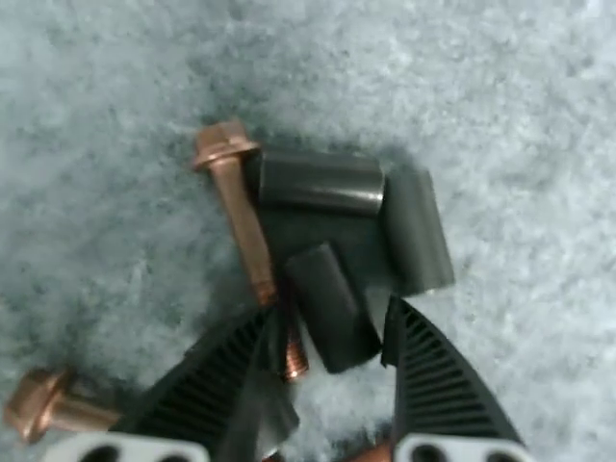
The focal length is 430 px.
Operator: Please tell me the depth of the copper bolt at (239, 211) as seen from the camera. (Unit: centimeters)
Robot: The copper bolt at (239, 211) sits about 12.1 centimeters away.
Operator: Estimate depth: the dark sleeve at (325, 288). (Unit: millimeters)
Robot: 119 millimeters.
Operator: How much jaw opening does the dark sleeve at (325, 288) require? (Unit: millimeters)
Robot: 18 millimeters or so.
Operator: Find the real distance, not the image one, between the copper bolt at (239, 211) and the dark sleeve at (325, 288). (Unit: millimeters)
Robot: It comes to 32 millimeters.
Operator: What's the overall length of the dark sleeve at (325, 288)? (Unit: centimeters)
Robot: Maybe 3.5 centimeters.
